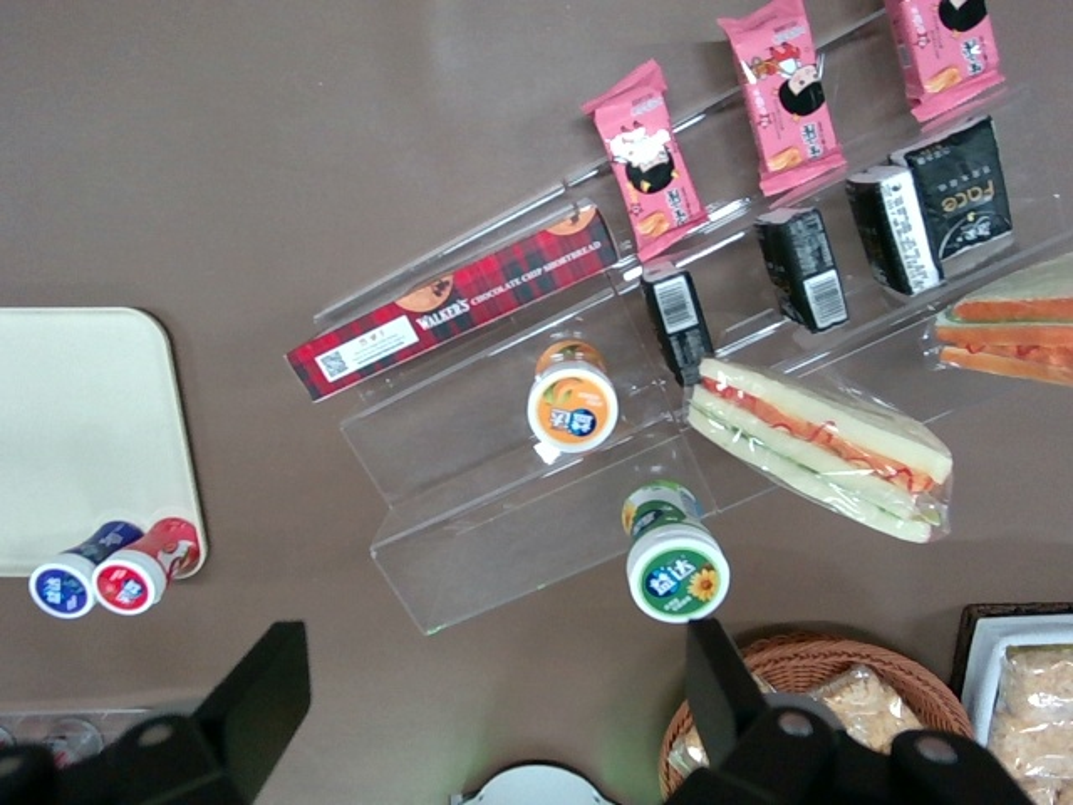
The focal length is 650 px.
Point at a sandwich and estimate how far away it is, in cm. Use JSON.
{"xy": [850, 453], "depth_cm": 33.4}
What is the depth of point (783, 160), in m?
0.444
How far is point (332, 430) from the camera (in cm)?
58.9
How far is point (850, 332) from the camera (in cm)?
39.7
